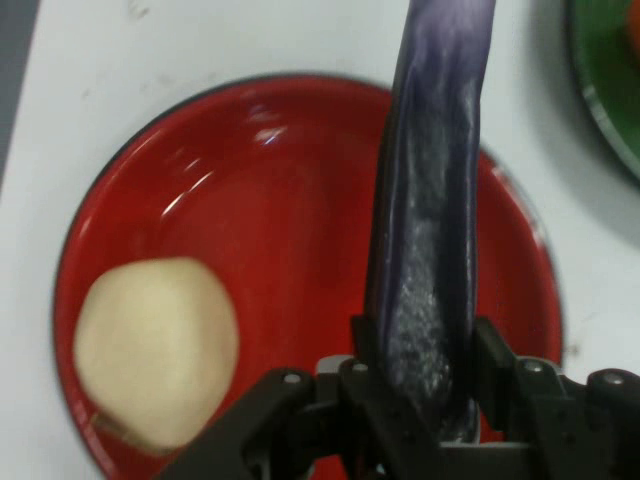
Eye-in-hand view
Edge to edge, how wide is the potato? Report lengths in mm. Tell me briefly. 73 mm, roughly.
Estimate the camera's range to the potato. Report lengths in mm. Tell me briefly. Its depth is about 264 mm.
